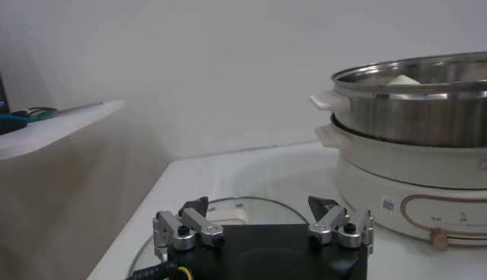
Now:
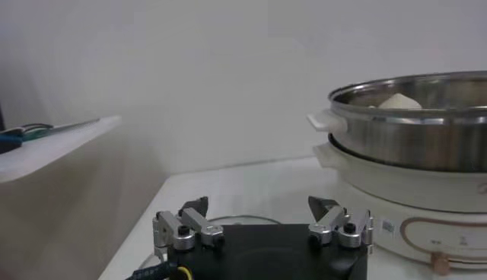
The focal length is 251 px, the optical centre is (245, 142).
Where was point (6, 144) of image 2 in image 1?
[11, 123]
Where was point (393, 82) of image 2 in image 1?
[397, 64]
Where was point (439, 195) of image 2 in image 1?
[440, 172]
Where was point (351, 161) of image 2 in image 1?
[353, 140]
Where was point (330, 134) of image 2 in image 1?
[333, 114]
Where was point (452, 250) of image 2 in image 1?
[451, 226]
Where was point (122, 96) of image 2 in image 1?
[125, 80]
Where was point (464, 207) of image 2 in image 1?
[465, 183]
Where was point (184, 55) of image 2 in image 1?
[187, 38]
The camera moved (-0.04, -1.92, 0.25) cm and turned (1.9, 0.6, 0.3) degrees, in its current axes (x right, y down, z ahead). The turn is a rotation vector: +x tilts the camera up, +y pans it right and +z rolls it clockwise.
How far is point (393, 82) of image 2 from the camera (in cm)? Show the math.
Same point in image 1: (397, 64)
Lens distortion: small
With the camera's turn undone = (397, 64) rotated by (-1.9, -0.6, -0.3) degrees = (392, 73)
Disparity in y = 73 - 82 = -9 px, too small to triangulate
Depth: about 50.0 cm
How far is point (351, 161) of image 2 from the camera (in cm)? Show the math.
Same point in image 1: (353, 140)
Lens distortion: small
With the camera's turn undone = (353, 140) rotated by (-1.9, -0.6, -0.3) degrees = (350, 148)
Disparity in y = 148 - 161 = -13 px
Pixels from centre = 148 - 142 = 6 px
Depth = (focal length * move down - pixels from centre * move ahead) / disparity = (251 * (-1.92) - 6 * 0.25) / (-13) = (-481.92 - 1.5) / (-13) = -483.42 / (-13) = 37.2 cm
